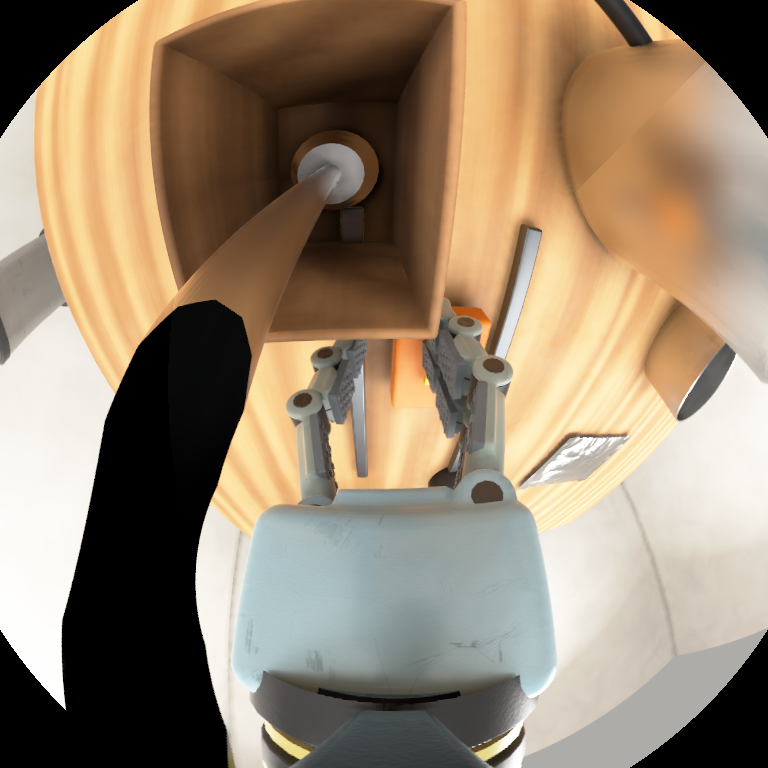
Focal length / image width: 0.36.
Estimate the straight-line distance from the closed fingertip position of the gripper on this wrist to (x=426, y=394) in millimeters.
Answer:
54

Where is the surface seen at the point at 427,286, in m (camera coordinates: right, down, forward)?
(0.011, -0.024, 0.063)

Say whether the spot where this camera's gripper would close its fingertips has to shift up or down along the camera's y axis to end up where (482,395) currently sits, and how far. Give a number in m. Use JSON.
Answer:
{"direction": "down", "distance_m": 0.025}

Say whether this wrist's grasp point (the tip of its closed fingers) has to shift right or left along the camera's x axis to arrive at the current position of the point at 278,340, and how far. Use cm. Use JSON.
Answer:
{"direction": "left", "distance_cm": 3.2}

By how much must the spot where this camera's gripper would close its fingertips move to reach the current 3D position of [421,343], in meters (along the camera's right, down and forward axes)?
(0.016, -0.001, 0.011)

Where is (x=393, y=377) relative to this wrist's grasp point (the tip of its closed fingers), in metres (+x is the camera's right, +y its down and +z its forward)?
(0.001, 0.018, 0.030)

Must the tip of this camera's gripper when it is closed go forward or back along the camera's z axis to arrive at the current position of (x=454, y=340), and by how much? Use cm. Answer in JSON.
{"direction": "back", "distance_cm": 4.1}

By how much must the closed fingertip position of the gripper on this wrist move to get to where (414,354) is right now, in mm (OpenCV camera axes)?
(12, 4, 16)

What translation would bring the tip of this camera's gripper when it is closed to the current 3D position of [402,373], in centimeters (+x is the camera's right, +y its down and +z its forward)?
(0.6, 1.5, 2.5)

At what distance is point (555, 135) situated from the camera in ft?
0.292

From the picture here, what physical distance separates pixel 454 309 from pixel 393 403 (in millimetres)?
75

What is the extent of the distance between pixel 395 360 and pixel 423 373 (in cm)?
2.0

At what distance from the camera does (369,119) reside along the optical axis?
0.293ft

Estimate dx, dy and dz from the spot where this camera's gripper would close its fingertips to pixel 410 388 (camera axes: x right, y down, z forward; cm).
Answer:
(1.2, 2.5, 3.4)

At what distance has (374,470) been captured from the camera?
0.301 meters

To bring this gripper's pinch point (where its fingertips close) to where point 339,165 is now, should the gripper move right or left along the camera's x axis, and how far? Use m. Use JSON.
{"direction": "left", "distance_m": 0.024}

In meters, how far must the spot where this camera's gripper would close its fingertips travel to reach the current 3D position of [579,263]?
0.146

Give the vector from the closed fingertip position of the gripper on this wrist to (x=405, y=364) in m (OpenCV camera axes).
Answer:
(0.007, 0.010, 0.020)

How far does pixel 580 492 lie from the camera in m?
0.475
